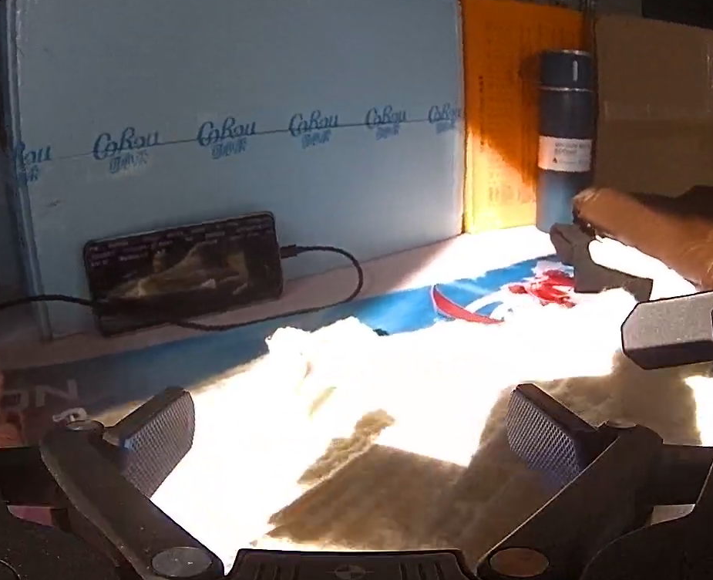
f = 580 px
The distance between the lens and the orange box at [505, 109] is 639 millimetres.
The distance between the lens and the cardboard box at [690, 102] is 666 millimetres.
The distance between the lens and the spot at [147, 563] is 63 millimetres.
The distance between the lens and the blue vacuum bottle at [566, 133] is 614 millimetres.
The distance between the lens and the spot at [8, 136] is 361 millimetres.
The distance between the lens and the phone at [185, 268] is 429 millimetres.
